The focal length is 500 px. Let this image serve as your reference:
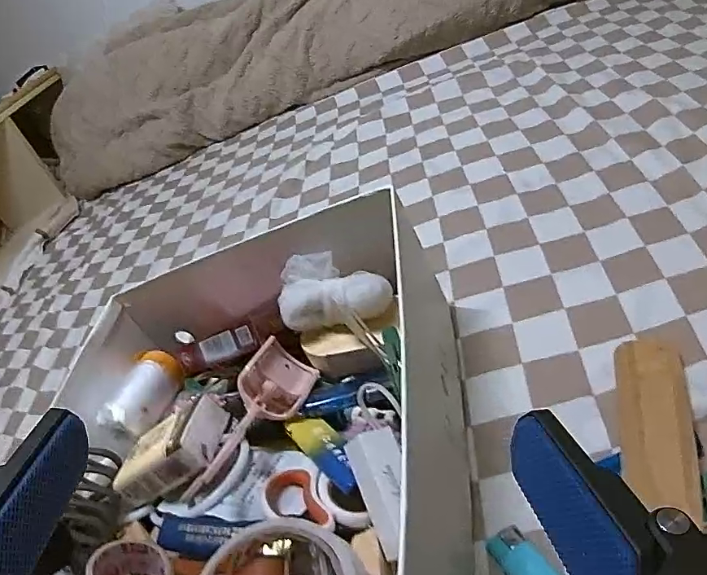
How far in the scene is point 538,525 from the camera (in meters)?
0.233

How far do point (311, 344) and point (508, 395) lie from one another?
133mm

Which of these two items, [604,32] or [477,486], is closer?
[477,486]

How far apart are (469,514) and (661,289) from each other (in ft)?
0.656

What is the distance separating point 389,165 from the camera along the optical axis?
1.922 feet

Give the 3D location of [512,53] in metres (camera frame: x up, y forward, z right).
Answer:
(0.346, 0.672, 0.246)

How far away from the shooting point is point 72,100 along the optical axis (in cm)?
95.0

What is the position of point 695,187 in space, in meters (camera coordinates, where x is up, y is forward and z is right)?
(0.079, 0.344, 0.289)

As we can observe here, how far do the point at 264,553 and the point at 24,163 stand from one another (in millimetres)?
1117

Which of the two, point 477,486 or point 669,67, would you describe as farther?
point 669,67

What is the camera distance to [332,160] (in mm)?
656

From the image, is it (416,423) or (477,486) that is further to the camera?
(477,486)

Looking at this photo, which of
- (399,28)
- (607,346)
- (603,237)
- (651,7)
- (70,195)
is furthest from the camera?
(70,195)

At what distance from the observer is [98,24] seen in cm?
105.8

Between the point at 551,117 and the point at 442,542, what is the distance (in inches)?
18.71

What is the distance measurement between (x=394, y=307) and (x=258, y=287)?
0.115m

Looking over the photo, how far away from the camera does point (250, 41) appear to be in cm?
89.3

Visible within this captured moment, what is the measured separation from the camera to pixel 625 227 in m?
0.358

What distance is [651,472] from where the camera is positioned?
20.8cm

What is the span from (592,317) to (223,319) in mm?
287

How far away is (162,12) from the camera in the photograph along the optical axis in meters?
0.974

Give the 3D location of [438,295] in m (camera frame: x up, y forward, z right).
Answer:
(-0.005, 0.342, 0.059)

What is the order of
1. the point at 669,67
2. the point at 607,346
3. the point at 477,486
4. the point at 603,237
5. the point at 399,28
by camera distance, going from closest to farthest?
the point at 477,486 < the point at 607,346 < the point at 603,237 < the point at 669,67 < the point at 399,28
